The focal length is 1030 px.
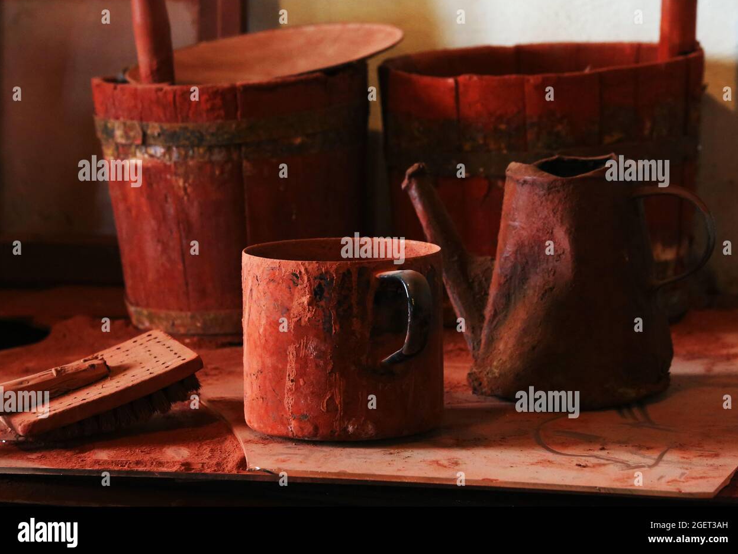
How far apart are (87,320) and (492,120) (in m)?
1.11

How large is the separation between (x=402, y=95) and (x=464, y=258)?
59 cm

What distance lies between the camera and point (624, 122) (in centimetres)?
221

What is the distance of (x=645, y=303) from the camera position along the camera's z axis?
179 cm

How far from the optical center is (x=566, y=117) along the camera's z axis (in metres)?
2.20

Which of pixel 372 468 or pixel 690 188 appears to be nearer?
pixel 372 468

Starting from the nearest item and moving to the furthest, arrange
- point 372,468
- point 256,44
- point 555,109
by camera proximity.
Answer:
point 372,468 < point 555,109 < point 256,44

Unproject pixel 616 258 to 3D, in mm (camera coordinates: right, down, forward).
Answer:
(420, -31, 1748)

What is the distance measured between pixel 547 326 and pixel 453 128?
67 cm

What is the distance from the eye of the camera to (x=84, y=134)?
2.95 metres

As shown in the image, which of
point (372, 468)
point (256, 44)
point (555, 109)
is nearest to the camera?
point (372, 468)

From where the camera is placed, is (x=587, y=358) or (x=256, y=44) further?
(x=256, y=44)

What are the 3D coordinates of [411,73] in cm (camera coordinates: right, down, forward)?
(10, -49, 251)

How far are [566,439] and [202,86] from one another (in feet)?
3.59

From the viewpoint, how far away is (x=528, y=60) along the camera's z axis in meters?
2.66

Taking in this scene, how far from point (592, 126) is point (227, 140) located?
0.78 m

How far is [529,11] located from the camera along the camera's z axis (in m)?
2.71

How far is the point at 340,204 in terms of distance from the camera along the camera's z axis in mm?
2383

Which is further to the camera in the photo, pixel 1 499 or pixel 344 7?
pixel 344 7

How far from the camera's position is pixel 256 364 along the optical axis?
1.61m

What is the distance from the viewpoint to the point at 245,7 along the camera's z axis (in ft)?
9.26

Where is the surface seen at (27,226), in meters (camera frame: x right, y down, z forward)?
(-1.01, -0.15, 3.06)

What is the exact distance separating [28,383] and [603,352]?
3.11ft
